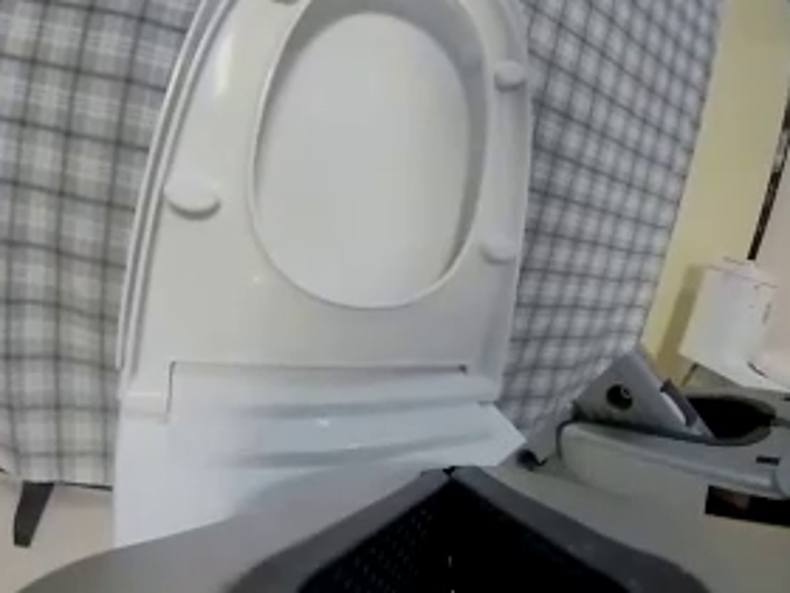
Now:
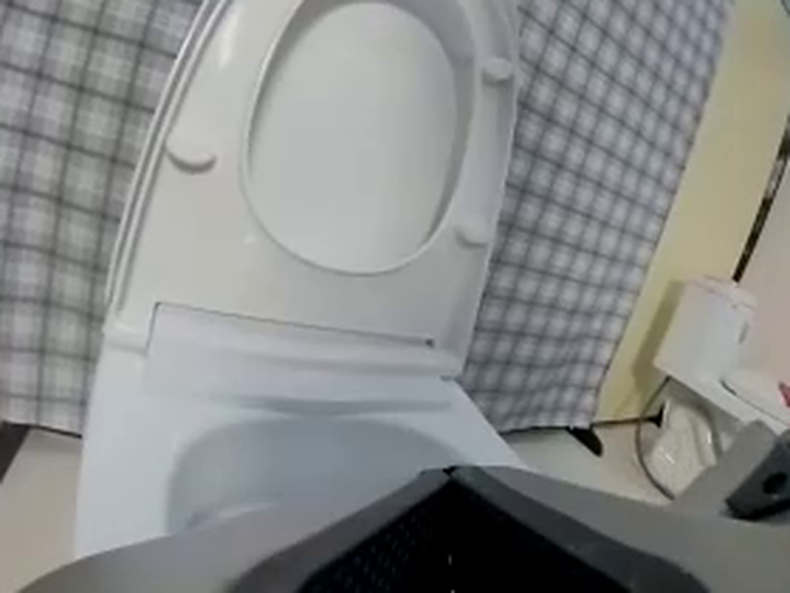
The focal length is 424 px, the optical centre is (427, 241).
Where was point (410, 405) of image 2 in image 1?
[450, 439]
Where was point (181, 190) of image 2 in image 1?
[185, 239]
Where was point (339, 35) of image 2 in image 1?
[338, 52]
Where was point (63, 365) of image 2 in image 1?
[80, 418]
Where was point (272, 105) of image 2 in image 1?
[273, 135]
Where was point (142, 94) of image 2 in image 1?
[133, 132]
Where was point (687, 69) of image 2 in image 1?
[686, 50]
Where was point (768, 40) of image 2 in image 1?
[764, 13]
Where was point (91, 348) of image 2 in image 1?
[108, 401]
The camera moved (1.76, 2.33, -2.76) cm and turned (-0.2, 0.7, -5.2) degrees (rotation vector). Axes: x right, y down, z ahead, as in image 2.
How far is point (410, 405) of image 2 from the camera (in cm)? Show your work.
Match in image 1: (450, 439)
Lens distortion: too large to triangulate
Estimated depth ~ 41.1 cm
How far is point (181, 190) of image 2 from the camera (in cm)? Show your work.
Match in image 1: (185, 239)
Lens distortion: too large to triangulate
Estimated depth ~ 32.8 cm
